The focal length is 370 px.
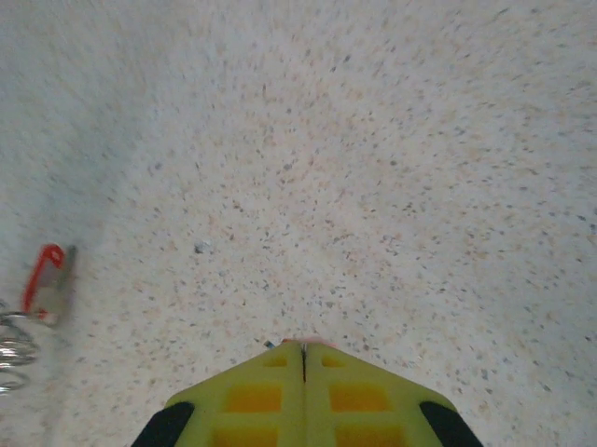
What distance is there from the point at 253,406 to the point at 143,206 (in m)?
0.188

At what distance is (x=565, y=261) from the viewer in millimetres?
188

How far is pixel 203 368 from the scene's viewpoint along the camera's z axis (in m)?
0.199

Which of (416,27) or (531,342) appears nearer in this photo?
(531,342)

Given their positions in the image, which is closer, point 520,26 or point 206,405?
point 206,405

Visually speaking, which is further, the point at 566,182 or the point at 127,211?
the point at 127,211

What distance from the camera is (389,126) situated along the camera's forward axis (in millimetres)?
221

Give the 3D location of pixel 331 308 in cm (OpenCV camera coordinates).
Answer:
(1.7, 4.4, 19.8)

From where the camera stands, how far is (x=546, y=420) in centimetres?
17.1

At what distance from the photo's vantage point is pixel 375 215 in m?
0.208

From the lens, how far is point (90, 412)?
0.660 feet

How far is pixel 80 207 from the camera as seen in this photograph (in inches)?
9.32

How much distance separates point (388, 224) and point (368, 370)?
0.455 feet

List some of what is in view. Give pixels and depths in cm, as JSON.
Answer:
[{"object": "red-tagged key", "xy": [47, 279], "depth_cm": 22.6}]

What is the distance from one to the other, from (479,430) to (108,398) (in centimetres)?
19.5

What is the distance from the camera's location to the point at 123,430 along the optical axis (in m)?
0.196

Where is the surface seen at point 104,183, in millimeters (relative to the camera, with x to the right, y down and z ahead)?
(-128, -29, 239)

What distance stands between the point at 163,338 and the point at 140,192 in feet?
0.306
